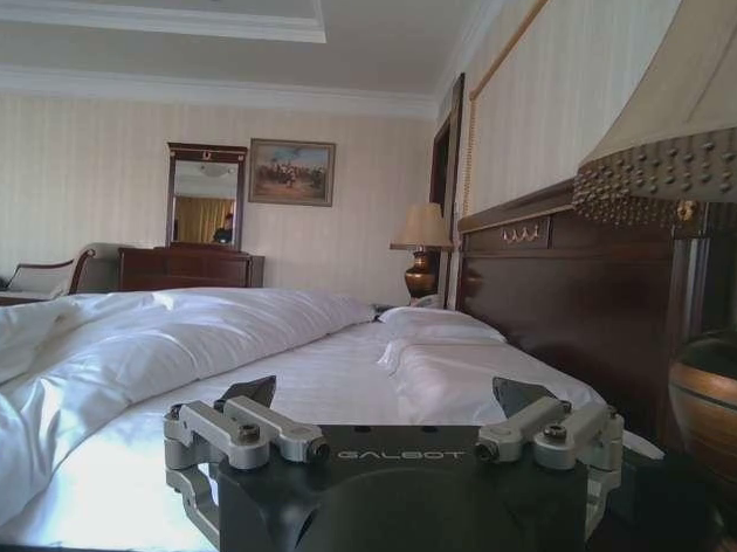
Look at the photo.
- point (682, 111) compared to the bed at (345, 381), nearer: Point (682, 111).
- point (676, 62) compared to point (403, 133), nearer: Point (676, 62).
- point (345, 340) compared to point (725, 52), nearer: Point (725, 52).
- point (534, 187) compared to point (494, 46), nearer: Point (534, 187).
